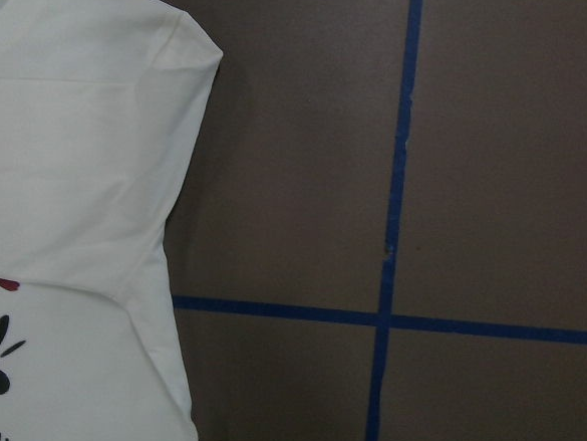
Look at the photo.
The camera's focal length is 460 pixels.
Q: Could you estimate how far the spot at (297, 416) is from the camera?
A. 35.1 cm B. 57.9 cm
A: A.
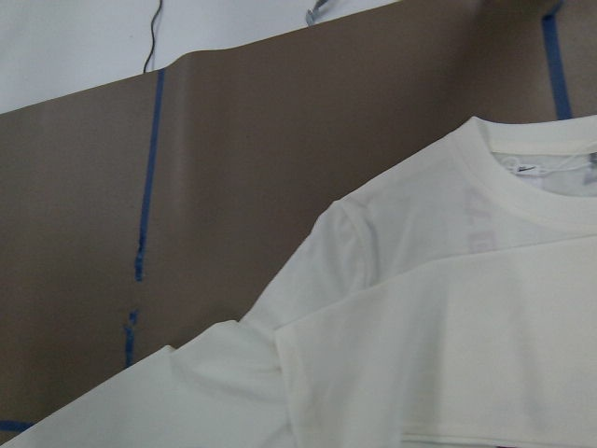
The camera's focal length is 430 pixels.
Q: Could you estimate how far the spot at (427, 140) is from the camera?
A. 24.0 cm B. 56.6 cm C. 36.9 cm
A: C.
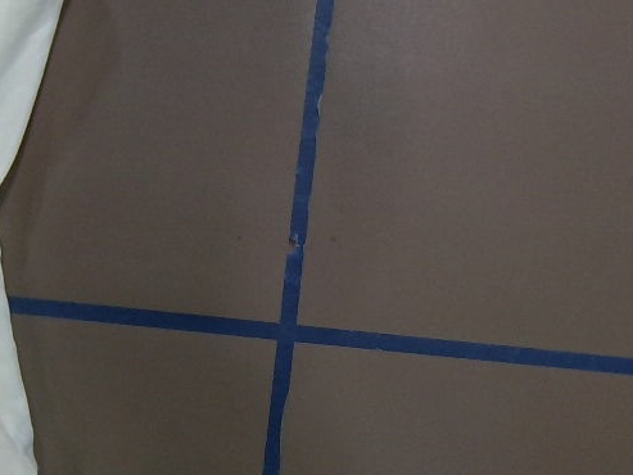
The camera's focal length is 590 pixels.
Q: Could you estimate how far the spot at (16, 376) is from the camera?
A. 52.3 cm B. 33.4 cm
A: B.
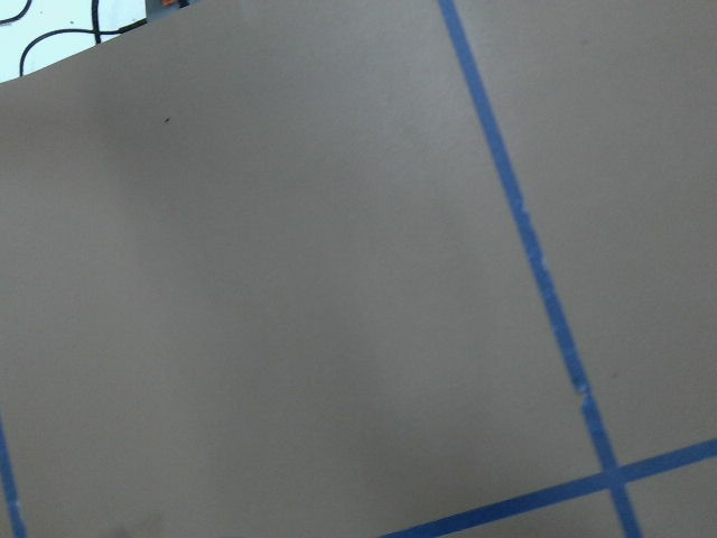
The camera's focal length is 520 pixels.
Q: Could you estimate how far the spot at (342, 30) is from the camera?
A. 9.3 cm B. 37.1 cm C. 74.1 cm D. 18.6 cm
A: B.
